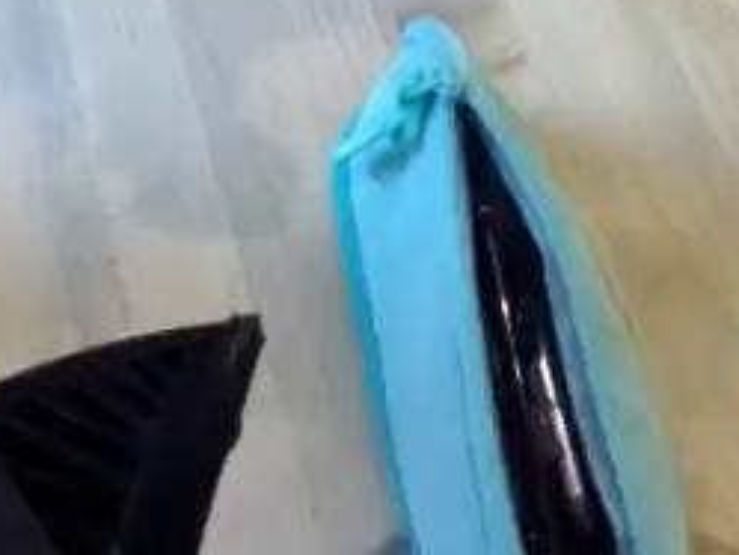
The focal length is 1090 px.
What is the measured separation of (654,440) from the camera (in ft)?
1.065

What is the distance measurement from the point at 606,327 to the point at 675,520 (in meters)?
0.063

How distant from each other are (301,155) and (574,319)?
0.171 m

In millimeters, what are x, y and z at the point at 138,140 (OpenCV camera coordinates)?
(-94, -57, 460)

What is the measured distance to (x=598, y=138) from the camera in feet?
1.432

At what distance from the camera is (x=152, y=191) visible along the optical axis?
1.478 ft

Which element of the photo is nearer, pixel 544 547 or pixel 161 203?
pixel 544 547

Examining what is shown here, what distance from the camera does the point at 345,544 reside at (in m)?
0.393

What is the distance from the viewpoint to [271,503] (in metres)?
0.401

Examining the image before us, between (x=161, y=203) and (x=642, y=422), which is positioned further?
(x=161, y=203)

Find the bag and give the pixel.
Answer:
[414, 360]

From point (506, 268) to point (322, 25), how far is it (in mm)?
176

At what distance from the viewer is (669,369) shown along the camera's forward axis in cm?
40.0

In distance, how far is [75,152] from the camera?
1.512 feet

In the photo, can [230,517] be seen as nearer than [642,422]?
No

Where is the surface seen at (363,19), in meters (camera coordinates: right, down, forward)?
(-0.002, -0.112, 0.468)

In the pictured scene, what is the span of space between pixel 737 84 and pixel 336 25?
17.2cm

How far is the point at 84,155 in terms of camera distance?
460 mm
